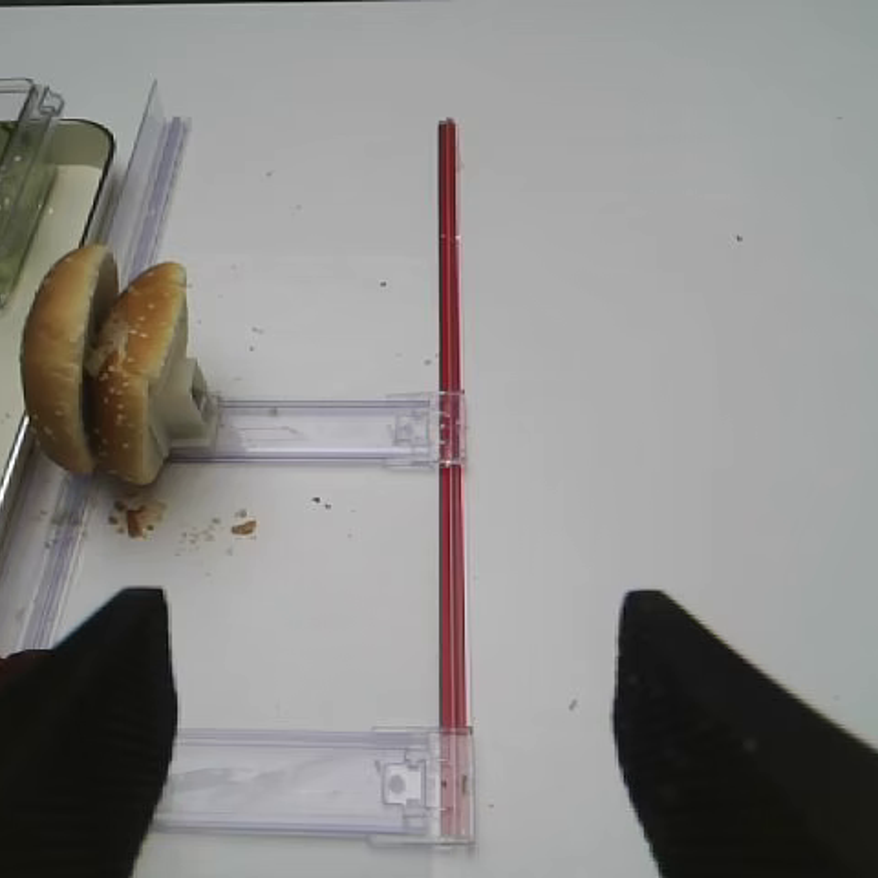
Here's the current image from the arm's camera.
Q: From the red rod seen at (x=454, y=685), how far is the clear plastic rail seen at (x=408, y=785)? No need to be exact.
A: Roughly 4 centimeters.
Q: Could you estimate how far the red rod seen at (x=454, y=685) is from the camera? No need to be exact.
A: Roughly 34 centimeters.
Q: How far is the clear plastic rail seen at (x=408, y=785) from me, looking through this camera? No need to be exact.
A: Roughly 32 centimeters.
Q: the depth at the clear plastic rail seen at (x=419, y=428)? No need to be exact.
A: Roughly 41 centimeters.
